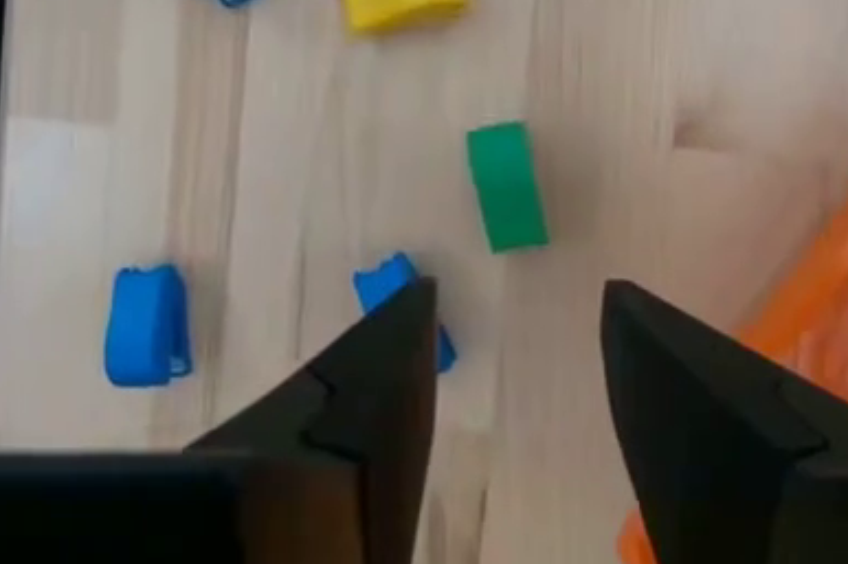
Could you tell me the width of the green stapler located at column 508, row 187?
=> 1.7 centimeters.
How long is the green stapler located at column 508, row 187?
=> 3.7 centimeters.
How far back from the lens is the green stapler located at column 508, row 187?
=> 20.4 centimeters.
